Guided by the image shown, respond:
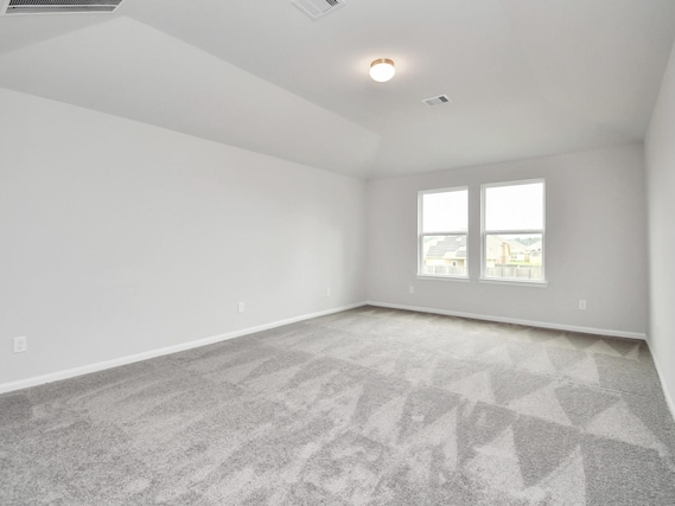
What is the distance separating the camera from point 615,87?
300 cm

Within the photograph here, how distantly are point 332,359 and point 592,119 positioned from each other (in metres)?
3.80

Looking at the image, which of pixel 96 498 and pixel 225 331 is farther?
pixel 225 331

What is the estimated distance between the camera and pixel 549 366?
10.8 ft

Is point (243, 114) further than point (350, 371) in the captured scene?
Yes

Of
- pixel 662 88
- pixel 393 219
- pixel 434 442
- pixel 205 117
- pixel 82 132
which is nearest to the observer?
pixel 434 442

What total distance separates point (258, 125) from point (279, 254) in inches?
69.8

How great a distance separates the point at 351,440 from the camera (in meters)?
2.09

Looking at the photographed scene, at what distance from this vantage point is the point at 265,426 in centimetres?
227

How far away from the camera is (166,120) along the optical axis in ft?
12.1

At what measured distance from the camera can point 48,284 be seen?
120 inches

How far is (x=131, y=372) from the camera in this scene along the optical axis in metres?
3.25

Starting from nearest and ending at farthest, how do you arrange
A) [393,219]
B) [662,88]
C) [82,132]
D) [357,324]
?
[662,88] < [82,132] < [357,324] < [393,219]

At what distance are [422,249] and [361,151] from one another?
1.99m

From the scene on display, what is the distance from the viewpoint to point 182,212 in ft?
13.0

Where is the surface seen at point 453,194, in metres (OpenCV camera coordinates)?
(1.92, -0.96, 5.73)

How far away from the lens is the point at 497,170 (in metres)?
5.19

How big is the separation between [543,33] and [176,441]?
3639 mm

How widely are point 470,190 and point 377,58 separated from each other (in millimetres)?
3083

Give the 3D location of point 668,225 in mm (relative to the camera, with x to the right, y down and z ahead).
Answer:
(2425, -200, 2514)

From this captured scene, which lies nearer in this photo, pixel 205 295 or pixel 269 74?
pixel 269 74

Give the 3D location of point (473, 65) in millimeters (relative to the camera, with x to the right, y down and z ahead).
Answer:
(1211, -1662, 3082)

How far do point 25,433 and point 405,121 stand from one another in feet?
15.1
